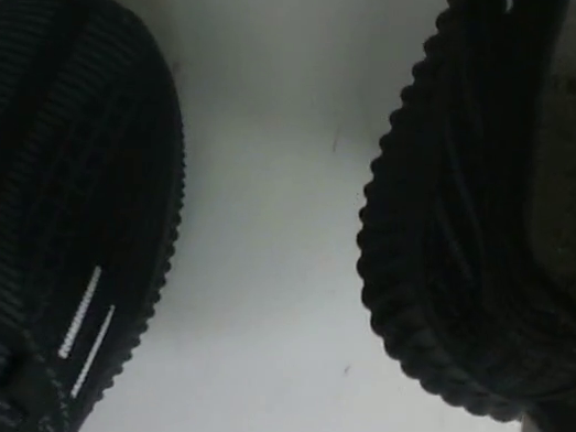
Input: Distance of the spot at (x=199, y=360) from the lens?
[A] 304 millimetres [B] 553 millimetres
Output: A
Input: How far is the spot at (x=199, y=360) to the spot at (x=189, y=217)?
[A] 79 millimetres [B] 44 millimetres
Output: B
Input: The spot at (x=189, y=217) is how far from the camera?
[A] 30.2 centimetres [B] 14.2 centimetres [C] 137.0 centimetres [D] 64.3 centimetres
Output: A
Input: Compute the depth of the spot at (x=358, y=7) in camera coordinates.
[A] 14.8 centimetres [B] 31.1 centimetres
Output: B
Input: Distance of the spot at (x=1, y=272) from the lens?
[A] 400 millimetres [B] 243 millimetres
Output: B
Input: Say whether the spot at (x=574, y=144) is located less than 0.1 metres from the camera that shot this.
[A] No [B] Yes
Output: A
